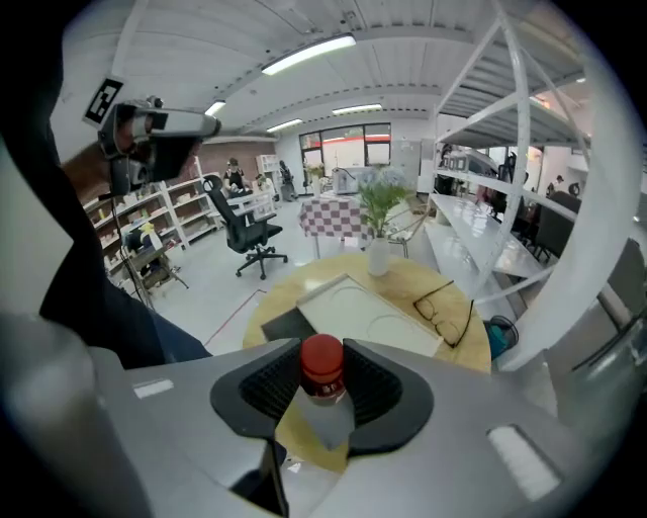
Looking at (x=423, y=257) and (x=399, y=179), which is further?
(x=423, y=257)

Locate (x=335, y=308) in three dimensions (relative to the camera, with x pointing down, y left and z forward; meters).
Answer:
(0.086, -0.022, 0.286)

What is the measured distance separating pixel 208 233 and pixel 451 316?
475.5 centimetres

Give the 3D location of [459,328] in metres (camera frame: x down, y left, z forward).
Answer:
(0.150, -0.315, 0.267)

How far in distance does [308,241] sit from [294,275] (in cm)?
193.9

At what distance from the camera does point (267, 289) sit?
1.53 meters

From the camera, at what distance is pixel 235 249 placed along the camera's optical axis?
148.9 centimetres

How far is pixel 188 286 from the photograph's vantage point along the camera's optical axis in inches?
66.32

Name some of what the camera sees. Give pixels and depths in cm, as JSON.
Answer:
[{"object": "small bottle", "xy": [322, 366], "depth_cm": 9.1}]

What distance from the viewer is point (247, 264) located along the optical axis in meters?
1.77

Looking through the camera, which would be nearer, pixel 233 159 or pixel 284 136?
pixel 233 159

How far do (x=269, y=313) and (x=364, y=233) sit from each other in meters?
1.05

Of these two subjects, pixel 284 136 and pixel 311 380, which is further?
pixel 284 136

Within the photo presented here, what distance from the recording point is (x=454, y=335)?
0.850 ft

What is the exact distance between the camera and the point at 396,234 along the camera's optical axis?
1284mm

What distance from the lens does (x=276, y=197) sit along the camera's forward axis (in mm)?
4885

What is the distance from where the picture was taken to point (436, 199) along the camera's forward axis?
5.557ft

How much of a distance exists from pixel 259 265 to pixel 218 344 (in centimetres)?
110.8
